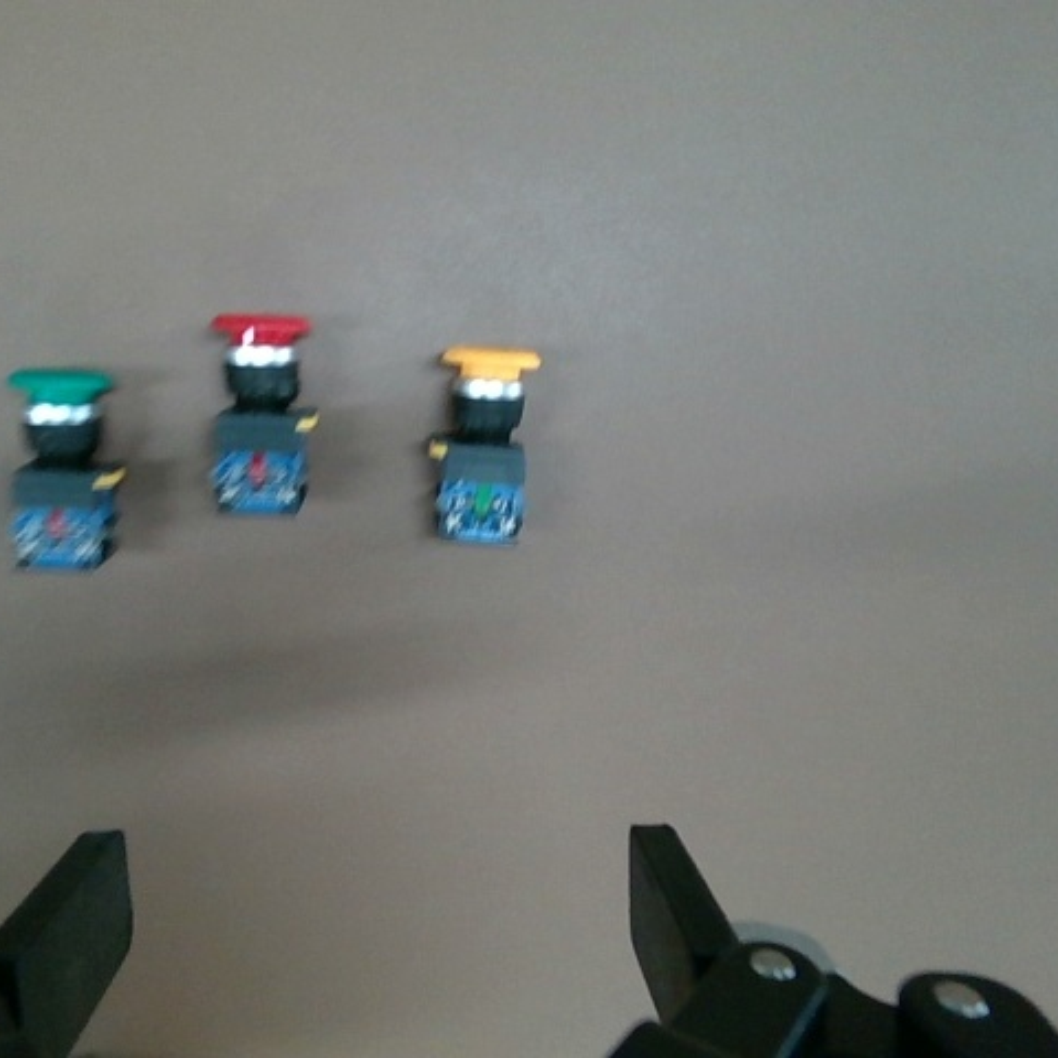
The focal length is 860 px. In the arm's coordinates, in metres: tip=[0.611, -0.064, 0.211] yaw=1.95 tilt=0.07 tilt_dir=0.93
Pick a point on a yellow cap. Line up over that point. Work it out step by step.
Yellow cap: pixel (481, 362)
Where the gripper would land: (387, 581)
Offset right in the image ≈ 0.040 m
Offset up in the image ≈ 0.094 m
Image right, in the arm's axes = (cos(yaw), sin(yaw)) = (cos(1.95), sin(1.95)) = (-0.370, 0.929)
Image up, in the arm's axes = (-sin(yaw), cos(yaw)) = (-0.929, -0.370)
Move = offset right × image right + offset up × image up = 0.040 × (-0.370, 0.929) + 0.094 × (-0.929, -0.370) = (-0.102, 0.002) m
Goal = tip + move = (0.611, -0.064) + (-0.102, 0.002) = (0.509, -0.062) m
Length of the move = √((-0.102)² + 0.002²) = 0.102 m
Lined up already (within 0.02 m)? 0.102 ≥ 0.02, so no
